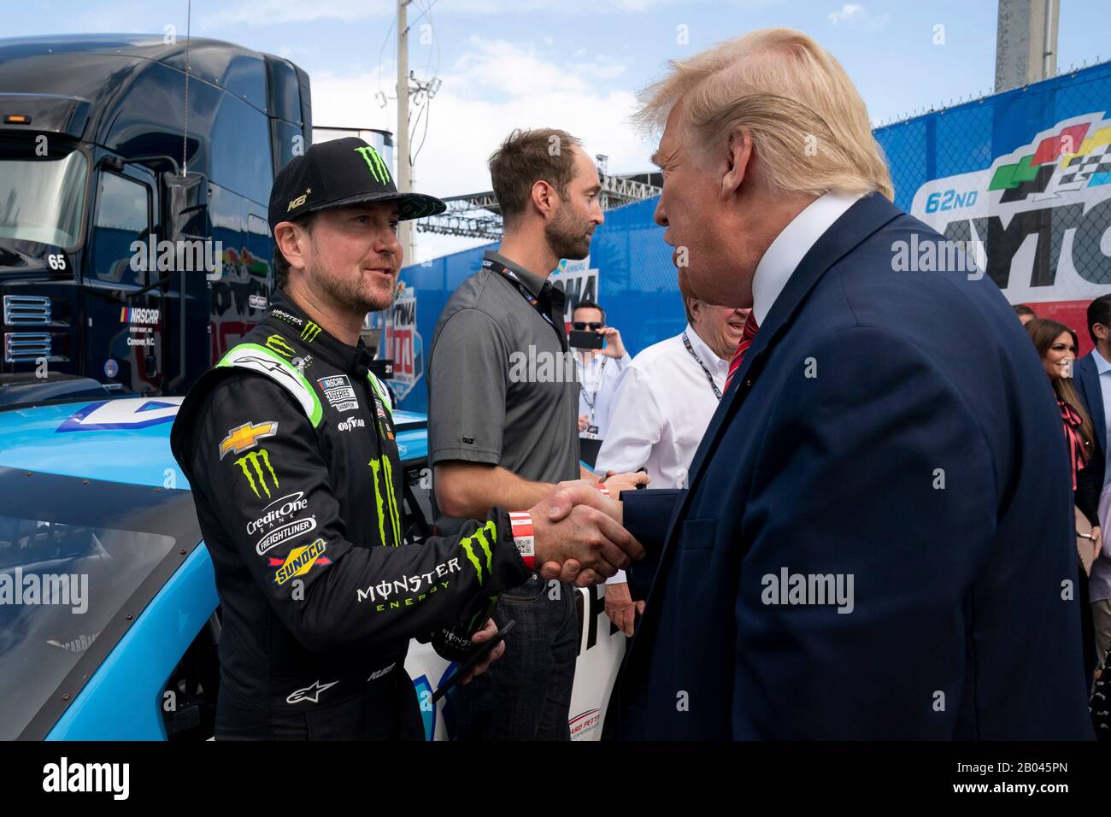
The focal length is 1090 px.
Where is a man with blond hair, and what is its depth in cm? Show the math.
Position in the image: (844, 446)
Edge pixels: (761, 34), (900, 735)
Span in the image = sqrt((900 - 761)**2 + (735 - 34)**2) = 715 px
Actual span ~ 77.4 cm
Depth = focal length * actual span / span in the image = 1090 * 77.4 / 715 = 118.0 cm
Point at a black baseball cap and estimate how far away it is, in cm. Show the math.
Position in the image: (341, 184)
Edge pixels: (274, 181), (445, 206)
Span in the image = sqrt((445 - 274)**2 + (206 - 181)**2) = 173 px
Actual span ~ 27.5 cm
Depth = focal length * actual span / span in the image = 1090 * 27.5 / 173 = 173.3 cm
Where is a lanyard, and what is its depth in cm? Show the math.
Position in the image: (522, 291)
Edge pixels: (489, 258), (566, 348)
Span in the image = sqrt((566 - 489)**2 + (348 - 258)**2) = 118 px
Actual span ~ 23.5 cm
Depth = focal length * actual span / span in the image = 1090 * 23.5 / 118 = 217.1 cm
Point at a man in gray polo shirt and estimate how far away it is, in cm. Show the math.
Position in the image: (517, 418)
Edge pixels: (508, 738), (526, 133)
Span in the image = sqrt((526 - 508)**2 + (738 - 133)**2) = 605 px
Actual span ~ 113.4 cm
Depth = focal length * actual span / span in the image = 1090 * 113.4 / 605 = 204.3 cm
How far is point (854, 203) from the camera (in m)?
1.30
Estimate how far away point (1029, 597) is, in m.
1.18
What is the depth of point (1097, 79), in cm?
304.1
